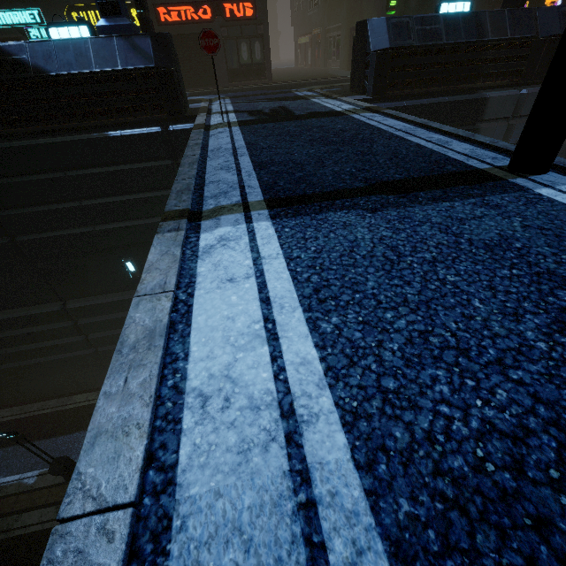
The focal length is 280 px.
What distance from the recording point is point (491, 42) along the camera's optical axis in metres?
9.20

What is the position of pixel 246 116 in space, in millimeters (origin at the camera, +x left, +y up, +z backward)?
(1034, 4696, -7973)

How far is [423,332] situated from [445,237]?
1156 millimetres

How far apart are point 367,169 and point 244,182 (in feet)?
5.46

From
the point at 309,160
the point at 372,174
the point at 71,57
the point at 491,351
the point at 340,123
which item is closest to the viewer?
the point at 491,351

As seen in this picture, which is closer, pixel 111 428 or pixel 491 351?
pixel 111 428

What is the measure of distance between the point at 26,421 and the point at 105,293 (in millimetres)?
8715

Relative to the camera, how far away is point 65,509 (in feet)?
3.40

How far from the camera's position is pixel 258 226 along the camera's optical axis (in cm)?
272

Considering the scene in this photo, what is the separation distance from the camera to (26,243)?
977 cm

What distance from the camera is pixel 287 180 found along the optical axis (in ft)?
12.0

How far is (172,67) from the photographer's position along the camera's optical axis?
27.0 feet

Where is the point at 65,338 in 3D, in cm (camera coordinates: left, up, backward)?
(967, -245, -1255)

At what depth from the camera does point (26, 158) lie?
829 centimetres

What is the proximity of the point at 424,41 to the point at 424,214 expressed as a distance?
9.78 m

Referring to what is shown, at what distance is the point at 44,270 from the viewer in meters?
10.7

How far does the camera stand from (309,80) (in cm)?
1703

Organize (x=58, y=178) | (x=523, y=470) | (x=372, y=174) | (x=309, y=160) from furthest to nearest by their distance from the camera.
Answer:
(x=58, y=178) > (x=309, y=160) > (x=372, y=174) > (x=523, y=470)

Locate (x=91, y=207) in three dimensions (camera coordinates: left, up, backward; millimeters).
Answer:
(6380, 2519, -9430)

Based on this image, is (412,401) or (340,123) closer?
(412,401)

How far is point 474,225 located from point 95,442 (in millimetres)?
3050

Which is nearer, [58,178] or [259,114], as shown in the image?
[259,114]

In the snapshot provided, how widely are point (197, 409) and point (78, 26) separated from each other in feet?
39.5
